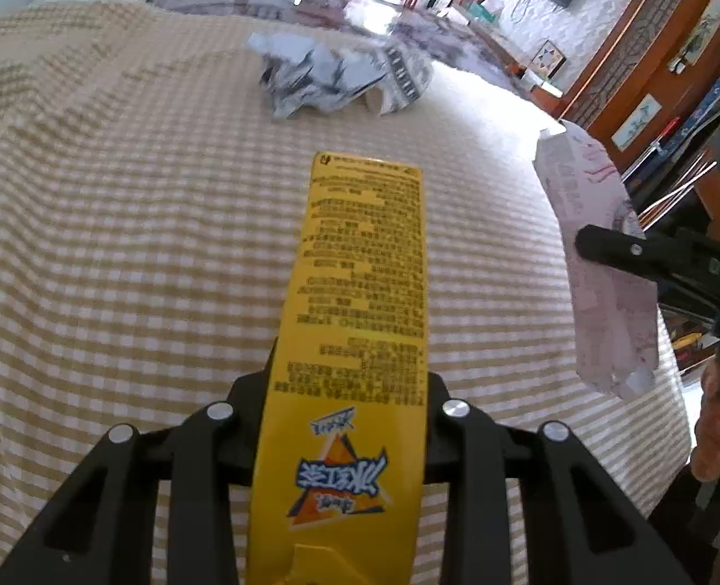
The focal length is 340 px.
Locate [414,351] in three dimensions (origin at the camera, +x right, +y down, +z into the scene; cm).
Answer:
(1.4, 1.5, 8.5)

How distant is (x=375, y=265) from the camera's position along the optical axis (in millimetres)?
94

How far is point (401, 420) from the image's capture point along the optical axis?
0.076m

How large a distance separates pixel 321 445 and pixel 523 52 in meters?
3.658

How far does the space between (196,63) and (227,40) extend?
0.064 m

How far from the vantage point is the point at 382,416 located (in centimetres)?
7.6

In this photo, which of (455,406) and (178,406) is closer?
(455,406)

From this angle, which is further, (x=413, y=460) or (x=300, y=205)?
(x=300, y=205)

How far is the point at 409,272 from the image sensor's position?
0.095 meters

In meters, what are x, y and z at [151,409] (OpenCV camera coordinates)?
(-0.084, 0.050, 0.115)

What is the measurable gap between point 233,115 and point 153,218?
10.2 centimetres

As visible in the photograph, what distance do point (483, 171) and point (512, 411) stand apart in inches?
7.84

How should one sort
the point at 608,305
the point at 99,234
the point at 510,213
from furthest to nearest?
the point at 510,213 > the point at 608,305 > the point at 99,234

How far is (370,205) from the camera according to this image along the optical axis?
0.102 meters

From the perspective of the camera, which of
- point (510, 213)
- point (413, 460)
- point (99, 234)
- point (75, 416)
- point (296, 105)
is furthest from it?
point (510, 213)

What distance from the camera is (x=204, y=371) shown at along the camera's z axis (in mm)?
131

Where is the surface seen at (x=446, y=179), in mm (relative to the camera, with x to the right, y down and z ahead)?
(68, -86, 244)

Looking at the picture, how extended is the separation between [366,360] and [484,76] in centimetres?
52.0

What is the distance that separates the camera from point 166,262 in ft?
0.473

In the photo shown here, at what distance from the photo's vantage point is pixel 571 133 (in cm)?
19.1

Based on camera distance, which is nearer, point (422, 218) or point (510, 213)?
point (422, 218)

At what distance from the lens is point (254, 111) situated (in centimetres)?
21.0

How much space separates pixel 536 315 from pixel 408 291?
0.164 metres
